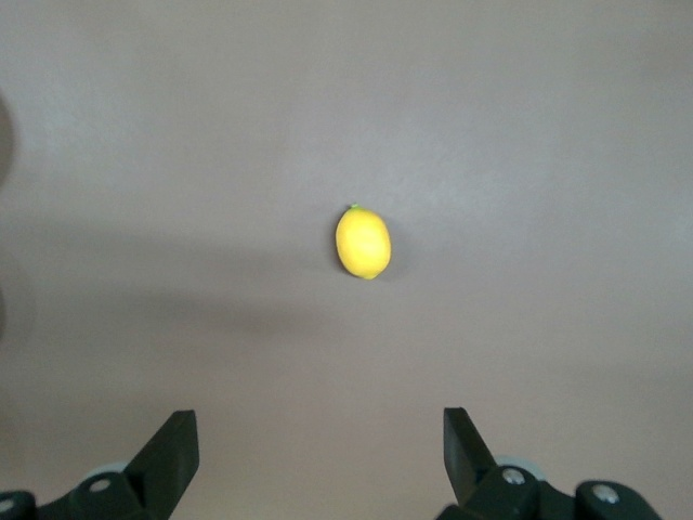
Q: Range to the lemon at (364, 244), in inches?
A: approximately 19.0 in
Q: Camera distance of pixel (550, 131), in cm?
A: approximately 52.0 cm
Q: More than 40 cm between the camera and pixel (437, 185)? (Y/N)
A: Y
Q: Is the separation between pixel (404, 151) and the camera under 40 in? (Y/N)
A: Y
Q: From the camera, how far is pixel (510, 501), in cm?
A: approximately 9.5 cm
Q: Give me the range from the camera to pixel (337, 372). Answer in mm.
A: approximately 548 mm
